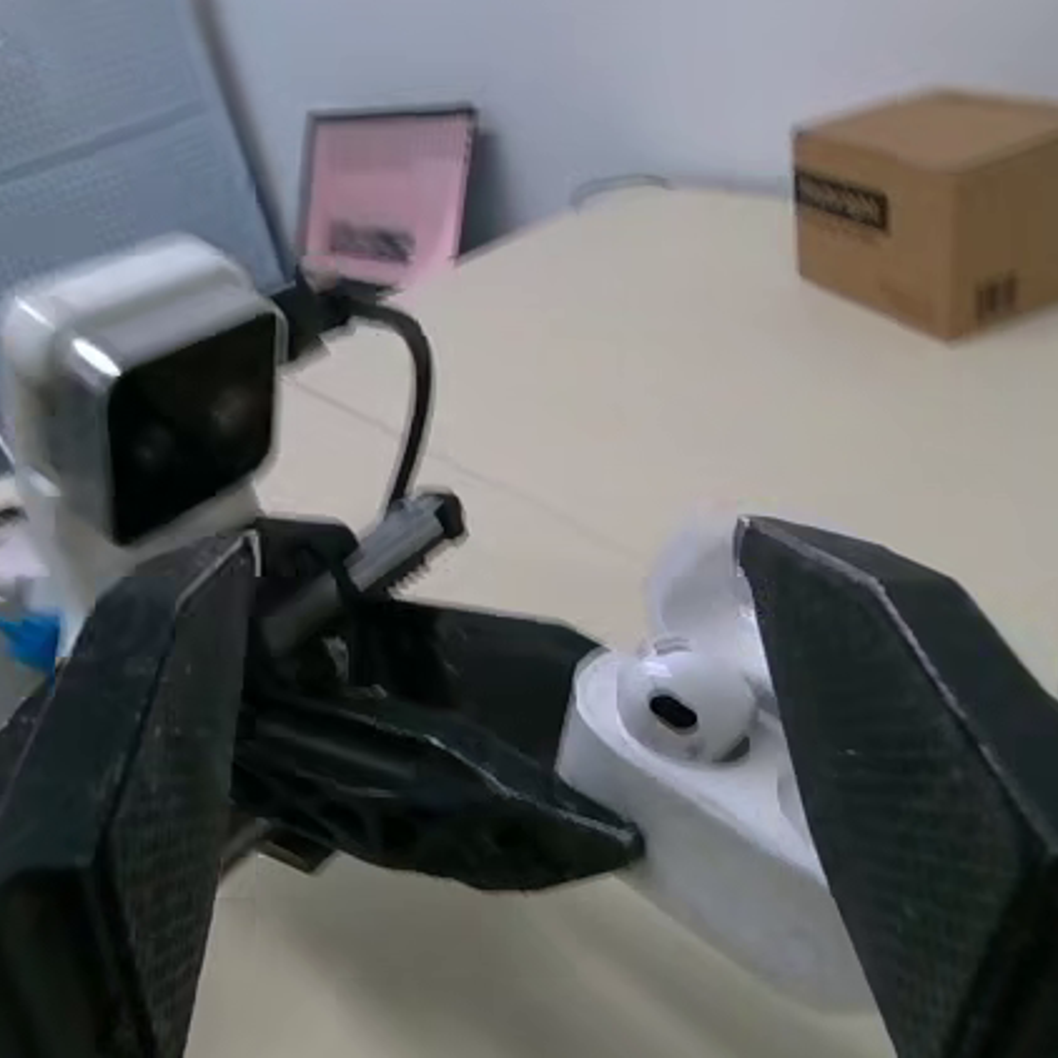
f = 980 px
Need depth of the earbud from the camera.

128 millimetres

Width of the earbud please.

18 millimetres

